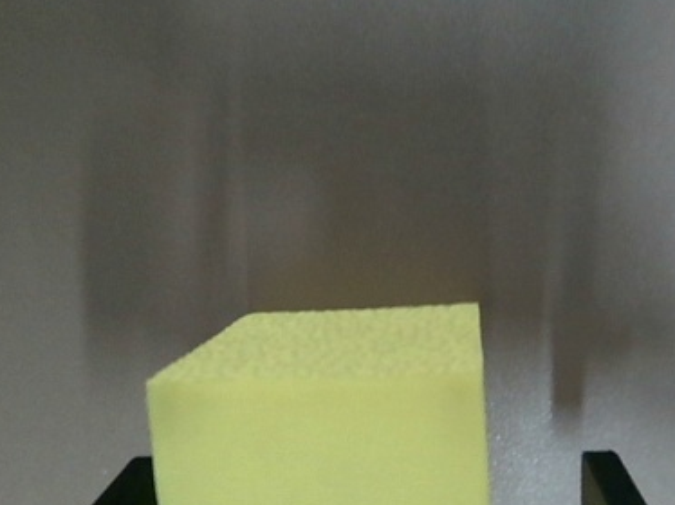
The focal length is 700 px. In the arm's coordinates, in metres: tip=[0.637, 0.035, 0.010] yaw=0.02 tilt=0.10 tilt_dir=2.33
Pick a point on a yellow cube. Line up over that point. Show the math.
Yellow cube: at (323, 475)
Where the gripper would land: (378, 467)
Offset right in the image ≈ -0.003 m
Offset up in the image ≈ 0.018 m
Image right, in the arm's axes = (cos(yaw), sin(yaw)) = (cos(0.02), sin(0.02)) = (1.000, 0.020)
Image up, in the arm's axes = (-sin(yaw), cos(yaw)) = (-0.020, 1.000)
Move = offset right * image right + offset up * image up = -0.003 * (1.000, 0.020) + 0.018 * (-0.020, 1.000) = (-0.003, 0.018) m
Target = tip + move = (0.637, 0.035) + (-0.003, 0.018) = (0.634, 0.053) m
Length of the move = sqrt((-0.003)^2 + 0.018^2) = 0.018 m
Lined up to begin with (within 0.02 m)? 0.018 < 0.02, so yes
